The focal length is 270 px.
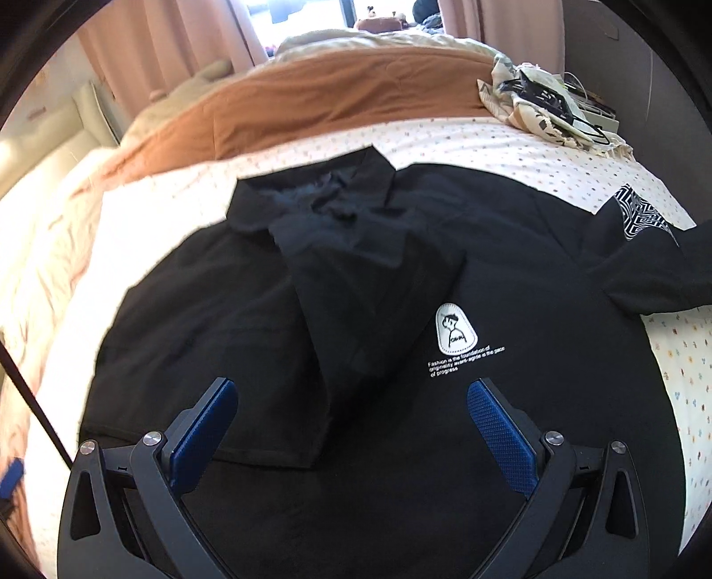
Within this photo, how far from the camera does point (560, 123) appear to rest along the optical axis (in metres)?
0.332

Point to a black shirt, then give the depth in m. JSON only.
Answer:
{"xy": [512, 276], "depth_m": 0.182}

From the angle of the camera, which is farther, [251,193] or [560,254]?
[251,193]

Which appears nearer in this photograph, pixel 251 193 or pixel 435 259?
pixel 435 259

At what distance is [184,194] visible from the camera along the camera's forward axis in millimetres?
407

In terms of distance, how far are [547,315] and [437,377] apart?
8.6 cm

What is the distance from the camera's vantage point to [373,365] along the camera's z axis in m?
0.155

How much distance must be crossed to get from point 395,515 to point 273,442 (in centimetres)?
7.5

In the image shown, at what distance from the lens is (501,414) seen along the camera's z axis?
8.3 cm

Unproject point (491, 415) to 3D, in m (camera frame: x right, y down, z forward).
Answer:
(0.049, 0.041, 0.089)

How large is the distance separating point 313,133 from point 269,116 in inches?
3.67

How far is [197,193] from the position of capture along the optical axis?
399 mm

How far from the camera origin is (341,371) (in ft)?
0.494

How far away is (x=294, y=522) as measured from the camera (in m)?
0.115

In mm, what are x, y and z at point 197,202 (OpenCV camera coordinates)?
(-247, -156, 380)

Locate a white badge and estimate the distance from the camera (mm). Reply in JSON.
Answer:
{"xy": [456, 334], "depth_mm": 164}

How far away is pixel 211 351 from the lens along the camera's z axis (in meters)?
0.180

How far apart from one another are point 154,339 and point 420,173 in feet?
1.025

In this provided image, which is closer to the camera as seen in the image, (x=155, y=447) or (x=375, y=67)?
(x=155, y=447)
